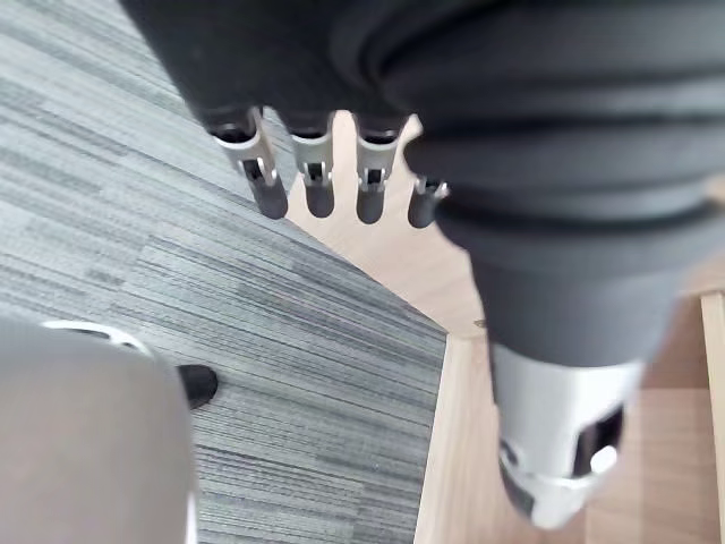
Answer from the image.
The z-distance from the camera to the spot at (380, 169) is 13 cm.
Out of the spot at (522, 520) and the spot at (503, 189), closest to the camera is the spot at (503, 189).
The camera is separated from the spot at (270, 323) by 59 cm.
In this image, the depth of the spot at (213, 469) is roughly 50 cm.
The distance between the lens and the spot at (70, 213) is 51 cm.
